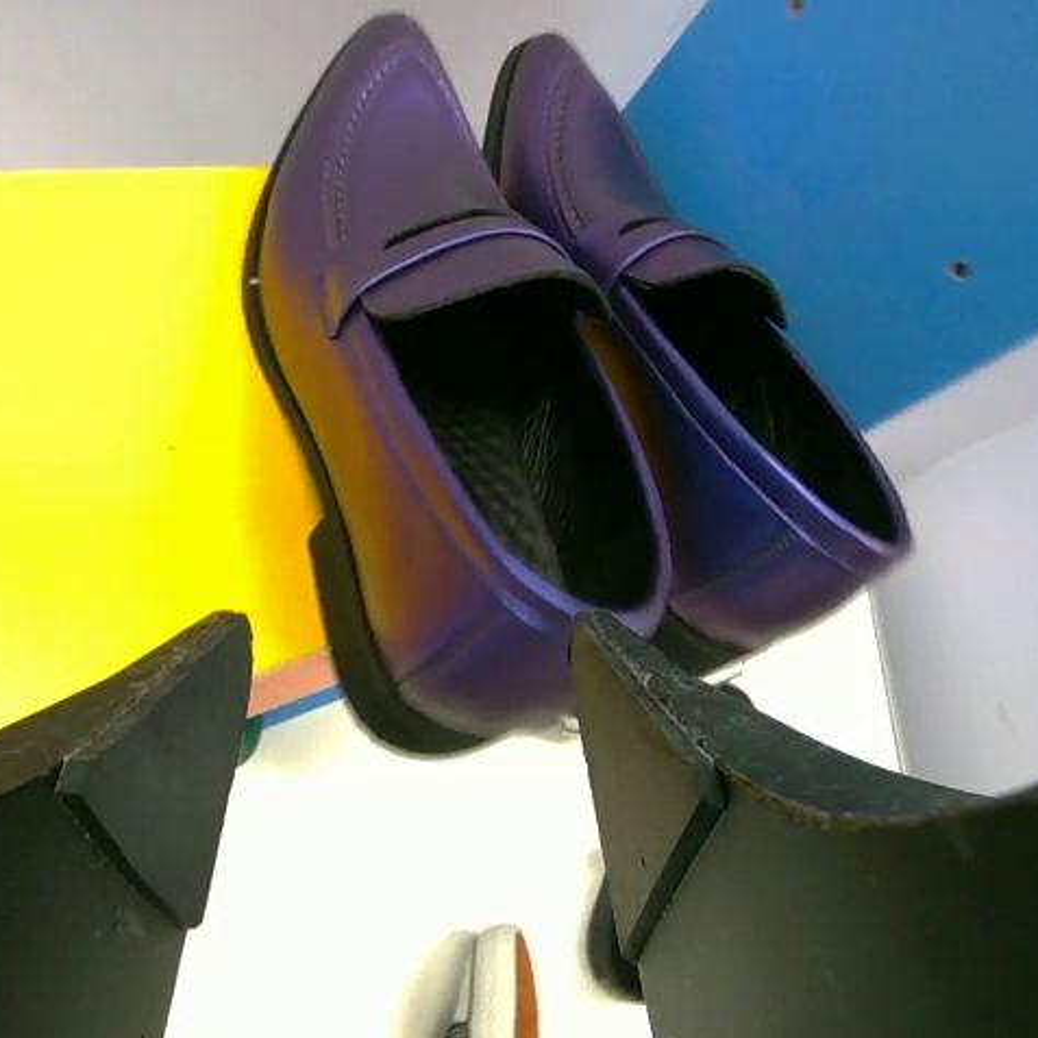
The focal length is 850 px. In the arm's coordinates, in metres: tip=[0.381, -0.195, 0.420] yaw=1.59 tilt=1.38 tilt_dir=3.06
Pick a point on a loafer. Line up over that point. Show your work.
Loafer: pixel (782, 510)
Spot straight below the gripper: (227, 767)
Gap right in the image ≈ 0.147 m
Gap up in the image ≈ 0.076 m
Image right, in the arm's axes = (cos(yaw), sin(yaw)) = (cos(1.59), sin(1.59)) = (-0.019, 1.000)
Image up, in the arm's axes = (-sin(yaw), cos(yaw)) = (-1.000, -0.019)
Move = gap right × image right + gap up × image up = 0.147 × (-0.019, 1.000) + 0.076 × (-1.000, -0.019) = (-0.079, 0.146) m
Goal = tip + move = (0.381, -0.195) + (-0.079, 0.146) = (0.302, -0.049) m
Distance to move = √((-0.079)² + 0.146²) = 0.166 m
Lined up to begin with (within 0.02 m)? 0.166 ≥ 0.02, so no
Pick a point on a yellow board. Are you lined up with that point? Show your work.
Yellow board: pixel (18, 462)
Spot straight below the gripper: (227, 767)
Gap right in the image ≈ -0.075 m
Gap up in the image ≈ 0.087 m
Image right, in the arm's axes = (cos(yaw), sin(yaw)) = (cos(1.59), sin(1.59)) = (-0.019, 1.000)
Image up, in the arm's axes = (-sin(yaw), cos(yaw)) = (-1.000, -0.019)
Move = gap right × image right + gap up × image up = -0.075 × (-0.019, 1.000) + 0.087 × (-1.000, -0.019) = (-0.086, -0.077) m
Goal = tip + move = (0.381, -0.195) + (-0.086, -0.077) = (0.295, -0.272) m
Distance to move = √((-0.086)² + (-0.077)²) = 0.115 m
Lined up (within 0.02 m)? 0.115 ≥ 0.02, so no
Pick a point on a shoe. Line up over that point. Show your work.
Shoe: pixel (440, 381)
Spot straight below the gripper: (227, 767)
Gap right in the image ≈ 0.042 m
Gap up in the image ≈ 0.116 m
Image right, in the arm's axes = (cos(yaw), sin(yaw)) = (cos(1.59), sin(1.59)) = (-0.019, 1.000)
Image up, in the arm's axes = (-sin(yaw), cos(yaw)) = (-1.000, -0.019)
Move = gap right × image right + gap up × image up = 0.042 × (-0.019, 1.000) + 0.116 × (-1.000, -0.019) = (-0.117, 0.040) m
Goal = tip + move = (0.381, -0.195) + (-0.117, 0.040) = (0.264, -0.155) m
Distance to move = √((-0.117)² + 0.040²) = 0.124 m
Lined up to begin with (within 0.02 m)? 0.124 ≥ 0.02, so no
